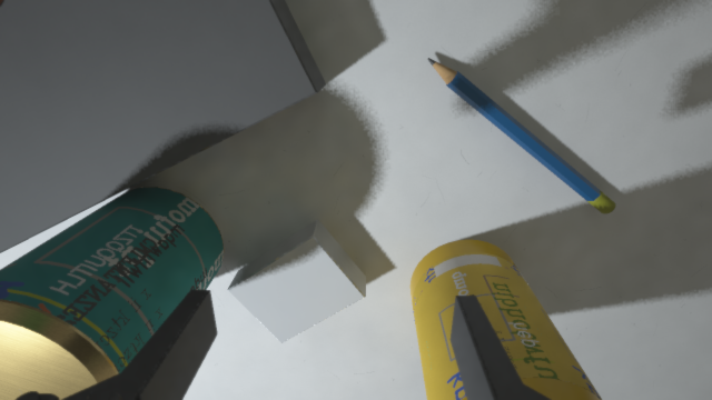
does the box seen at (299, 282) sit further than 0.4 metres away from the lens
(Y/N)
N
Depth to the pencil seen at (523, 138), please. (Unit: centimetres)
19.1 centimetres
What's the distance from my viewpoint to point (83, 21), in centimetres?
15.2 centimetres
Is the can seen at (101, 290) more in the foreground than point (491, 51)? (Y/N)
Y
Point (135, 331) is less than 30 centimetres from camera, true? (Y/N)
Y
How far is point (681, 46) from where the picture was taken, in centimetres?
17.9 centimetres
